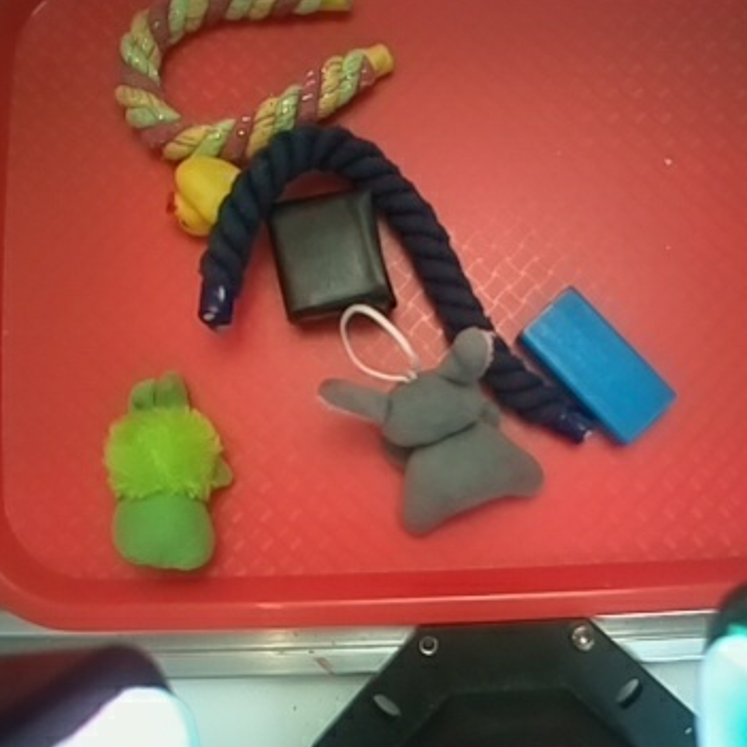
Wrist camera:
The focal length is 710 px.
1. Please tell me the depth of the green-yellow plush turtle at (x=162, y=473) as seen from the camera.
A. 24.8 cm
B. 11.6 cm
A.
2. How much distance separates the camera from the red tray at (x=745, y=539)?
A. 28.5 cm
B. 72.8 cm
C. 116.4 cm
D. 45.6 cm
A.
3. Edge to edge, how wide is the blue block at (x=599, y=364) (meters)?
0.030 m
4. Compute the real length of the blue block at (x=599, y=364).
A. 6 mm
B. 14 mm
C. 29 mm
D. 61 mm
D.
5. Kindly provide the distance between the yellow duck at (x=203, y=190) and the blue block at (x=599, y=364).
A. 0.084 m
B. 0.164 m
B.
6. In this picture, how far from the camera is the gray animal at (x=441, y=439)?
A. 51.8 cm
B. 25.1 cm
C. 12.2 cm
B.
